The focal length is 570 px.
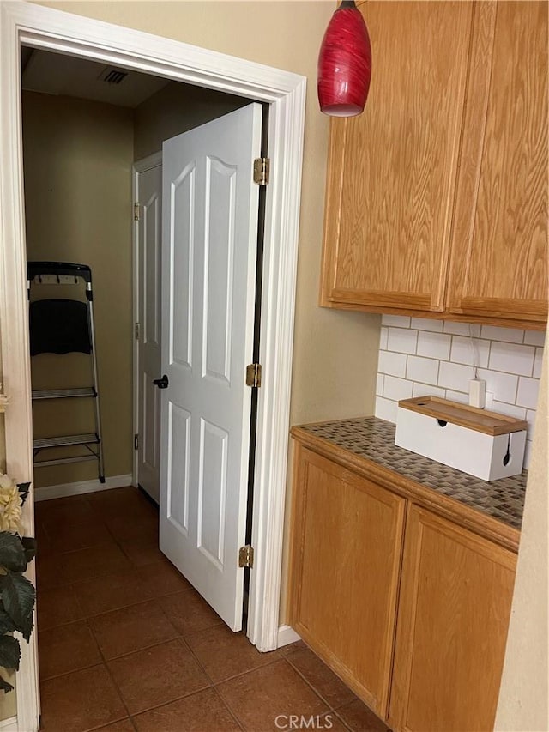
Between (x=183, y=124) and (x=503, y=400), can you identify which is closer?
(x=503, y=400)

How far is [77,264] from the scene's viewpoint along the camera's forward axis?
136 inches

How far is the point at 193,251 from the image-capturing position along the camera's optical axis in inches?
95.6

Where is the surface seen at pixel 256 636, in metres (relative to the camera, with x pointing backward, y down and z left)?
(-2.26, 1.08, 0.07)

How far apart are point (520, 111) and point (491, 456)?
94 centimetres

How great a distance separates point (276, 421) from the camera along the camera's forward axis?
210 centimetres

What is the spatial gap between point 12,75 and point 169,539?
2.13 metres

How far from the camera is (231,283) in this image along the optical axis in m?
2.18

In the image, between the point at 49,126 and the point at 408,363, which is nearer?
the point at 408,363

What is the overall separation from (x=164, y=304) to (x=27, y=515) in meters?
1.30

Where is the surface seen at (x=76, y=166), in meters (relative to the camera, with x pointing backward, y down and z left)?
(-3.40, -1.20, 1.19)

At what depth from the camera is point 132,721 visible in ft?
6.17

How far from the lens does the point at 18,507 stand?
1474mm

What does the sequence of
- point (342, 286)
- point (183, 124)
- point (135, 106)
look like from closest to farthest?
1. point (342, 286)
2. point (183, 124)
3. point (135, 106)

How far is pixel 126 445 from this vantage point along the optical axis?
3.83m

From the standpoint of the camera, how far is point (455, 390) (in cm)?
206

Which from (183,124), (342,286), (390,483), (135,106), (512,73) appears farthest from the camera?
(135,106)

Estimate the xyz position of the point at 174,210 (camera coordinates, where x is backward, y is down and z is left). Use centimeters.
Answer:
(-260, -71, 46)

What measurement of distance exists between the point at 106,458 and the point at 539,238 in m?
3.11

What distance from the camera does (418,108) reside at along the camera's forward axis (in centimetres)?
171

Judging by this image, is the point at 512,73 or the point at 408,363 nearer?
the point at 512,73

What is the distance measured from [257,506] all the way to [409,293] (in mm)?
1008

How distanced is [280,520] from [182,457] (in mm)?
679
